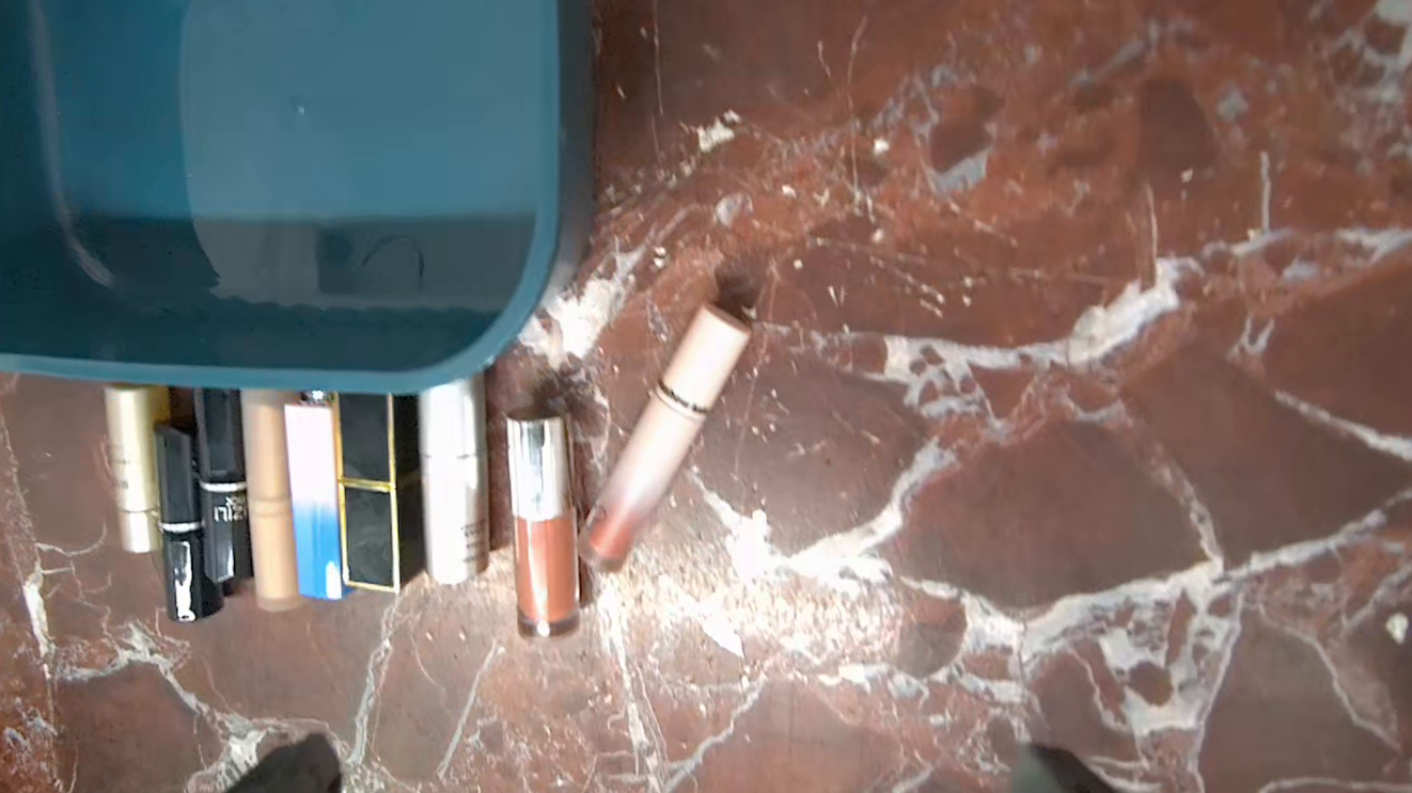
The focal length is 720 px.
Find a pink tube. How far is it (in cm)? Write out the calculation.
Position in the image: (668, 431)
Endpoints: (594, 565), (728, 314)
Size in pixels = √((728 - 594)² + (565 - 314)²) = 285 px
Physical size ≈ 9.4 cm
Depth = focal length × physical size / size in pixels = 720 × 9.4 / 285 = 23.7 cm
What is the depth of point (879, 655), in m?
0.248
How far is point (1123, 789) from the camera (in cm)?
23.5
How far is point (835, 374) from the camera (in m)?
0.236
